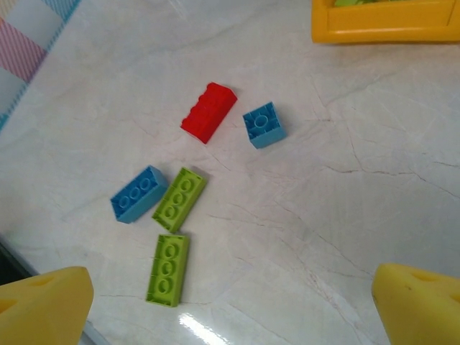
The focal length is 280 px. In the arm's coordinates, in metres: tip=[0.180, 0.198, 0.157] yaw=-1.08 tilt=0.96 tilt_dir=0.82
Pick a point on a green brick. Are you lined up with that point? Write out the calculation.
Green brick: at (182, 193)
Spot straight below the gripper: (312, 292)
Error right in the picture ≈ -0.118 m
Error up in the picture ≈ 0.097 m
Picture right, in the arm's axes = (cos(yaw), sin(yaw)) = (cos(-1.08), sin(-1.08)) = (0.471, -0.882)
Picture up, in the arm's axes = (-sin(yaw), cos(yaw)) = (0.882, 0.471)
Move = error right · picture right + error up · picture up = -0.118 · (0.471, -0.882) + 0.097 · (0.882, 0.471) = (0.030, 0.150) m
Target = tip + move = (0.180, 0.198) + (0.030, 0.150) = (0.210, 0.348) m
Distance to move = √(0.030² + 0.150²) = 0.153 m
Lined up (within 0.02 m)? 0.153 ≥ 0.02, so no
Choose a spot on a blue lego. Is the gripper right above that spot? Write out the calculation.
Blue lego: at (146, 190)
Spot straight below the gripper: (312, 292)
Error right in the picture ≈ -0.156 m
Error up in the picture ≈ 0.104 m
Picture right, in the arm's axes = (cos(yaw), sin(yaw)) = (cos(-1.08), sin(-1.08)) = (0.471, -0.882)
Picture up, in the arm's axes = (-sin(yaw), cos(yaw)) = (0.882, 0.471)
Move = error right · picture right + error up · picture up = -0.156 · (0.471, -0.882) + 0.104 · (0.882, 0.471) = (0.018, 0.187) m
Target = tip + move = (0.180, 0.198) + (0.018, 0.187) = (0.198, 0.385) m
Distance to move = √(0.018² + 0.187²) = 0.188 m
Lined up (within 0.02 m)? 0.188 ≥ 0.02, so no
